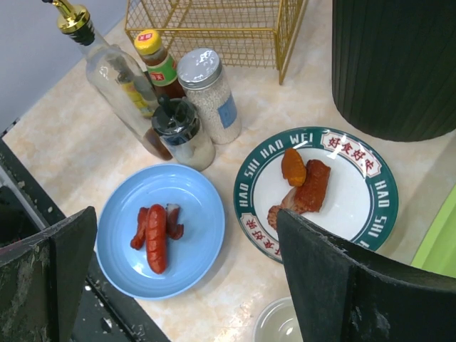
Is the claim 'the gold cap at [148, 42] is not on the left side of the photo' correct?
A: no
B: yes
A: no
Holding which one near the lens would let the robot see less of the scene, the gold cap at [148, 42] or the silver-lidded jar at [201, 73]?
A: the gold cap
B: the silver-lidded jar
B: the silver-lidded jar
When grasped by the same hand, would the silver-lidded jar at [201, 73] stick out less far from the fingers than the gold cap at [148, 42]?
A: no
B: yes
A: no
